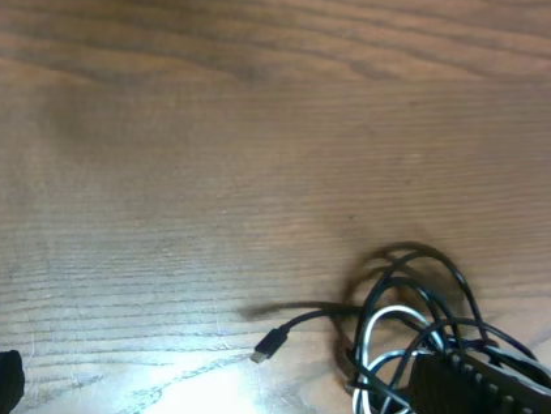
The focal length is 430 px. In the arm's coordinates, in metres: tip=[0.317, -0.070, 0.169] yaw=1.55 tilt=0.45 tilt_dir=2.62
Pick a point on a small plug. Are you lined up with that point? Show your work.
Small plug: pixel (273, 340)
Going straight down, the gripper lands at: (154, 256)
Offset right in the picture: about 0.072 m
Offset up in the picture: about -0.051 m
Picture right, in the arm's axes = (cos(yaw), sin(yaw)) = (cos(1.55), sin(1.55)) = (0.021, 1.000)
Picture up, in the arm's axes = (-sin(yaw), cos(yaw)) = (-1.000, 0.021)
Move = offset right * picture right + offset up * picture up = 0.072 * (0.021, 1.000) + (-0.051) * (-1.000, 0.021) = (0.053, 0.071) m
Goal = tip + move = (0.317, -0.070) + (0.053, 0.071) = (0.370, 0.001) m
Length of the move = sqrt(0.053^2 + 0.071^2) = 0.089 m
Lined up (within 0.02 m)? 0.089 >= 0.02, so no
